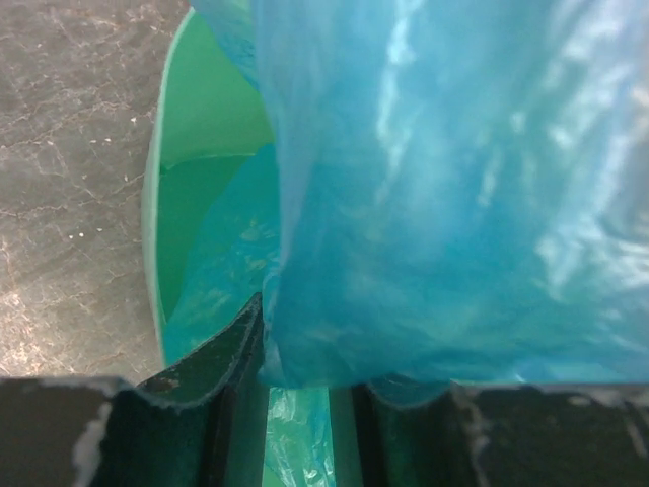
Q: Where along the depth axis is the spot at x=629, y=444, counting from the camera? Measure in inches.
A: 1.2
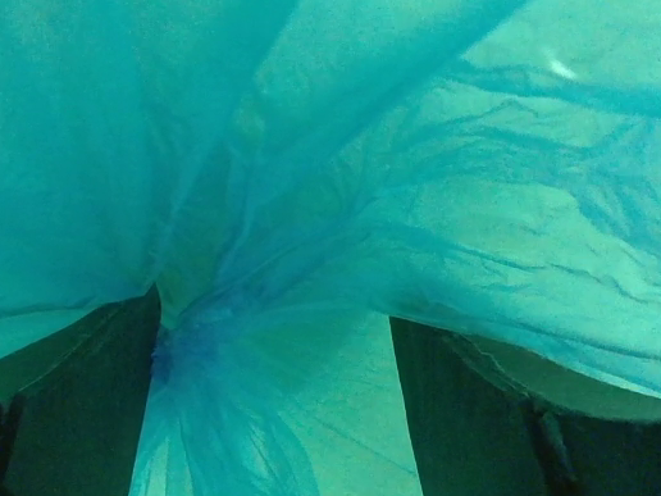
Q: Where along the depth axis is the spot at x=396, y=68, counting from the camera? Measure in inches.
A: 5.2
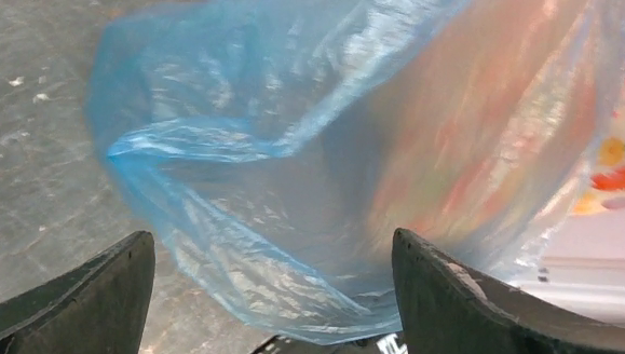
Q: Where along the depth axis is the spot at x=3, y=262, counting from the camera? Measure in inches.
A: 14.9
